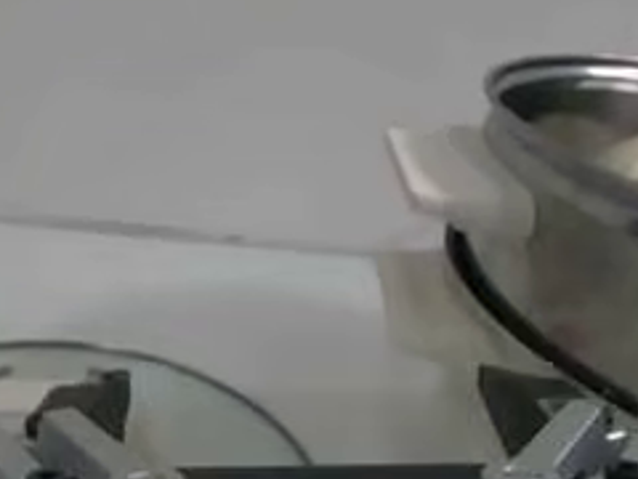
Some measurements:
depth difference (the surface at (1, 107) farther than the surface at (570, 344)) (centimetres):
34.2
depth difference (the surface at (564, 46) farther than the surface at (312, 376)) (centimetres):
12.7
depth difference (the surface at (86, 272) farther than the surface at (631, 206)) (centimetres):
34.4
